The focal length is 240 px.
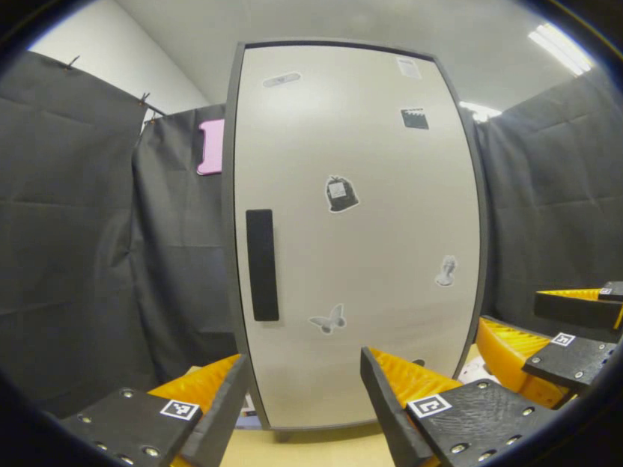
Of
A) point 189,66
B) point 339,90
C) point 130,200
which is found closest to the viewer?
point 339,90

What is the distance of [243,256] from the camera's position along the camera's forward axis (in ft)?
0.962

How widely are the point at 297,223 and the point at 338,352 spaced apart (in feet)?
0.706

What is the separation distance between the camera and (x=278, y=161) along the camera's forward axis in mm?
292

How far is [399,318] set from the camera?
308 millimetres

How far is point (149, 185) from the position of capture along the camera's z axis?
892mm

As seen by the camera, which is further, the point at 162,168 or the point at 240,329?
the point at 162,168

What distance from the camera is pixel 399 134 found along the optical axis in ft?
0.992

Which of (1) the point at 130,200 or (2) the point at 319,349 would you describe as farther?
(1) the point at 130,200

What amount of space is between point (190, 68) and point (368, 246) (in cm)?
280.3

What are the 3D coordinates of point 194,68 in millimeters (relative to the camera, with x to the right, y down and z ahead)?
(-1216, -2000, 1737)

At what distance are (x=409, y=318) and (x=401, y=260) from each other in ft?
0.333

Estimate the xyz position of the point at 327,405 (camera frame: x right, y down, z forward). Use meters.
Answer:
(0.033, 0.333, 0.309)

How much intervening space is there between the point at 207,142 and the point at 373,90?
93.7 centimetres

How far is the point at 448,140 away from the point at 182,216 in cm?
97.7

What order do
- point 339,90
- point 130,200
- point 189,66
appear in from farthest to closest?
point 189,66, point 130,200, point 339,90

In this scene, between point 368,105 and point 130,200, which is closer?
point 368,105

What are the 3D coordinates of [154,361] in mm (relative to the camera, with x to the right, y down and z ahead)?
(-715, 691, 785)

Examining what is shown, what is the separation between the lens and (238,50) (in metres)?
0.296

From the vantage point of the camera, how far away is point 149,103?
96.5 cm

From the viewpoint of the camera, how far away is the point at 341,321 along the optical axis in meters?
0.302

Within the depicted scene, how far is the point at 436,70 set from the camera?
1.013ft

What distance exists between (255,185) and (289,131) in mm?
95
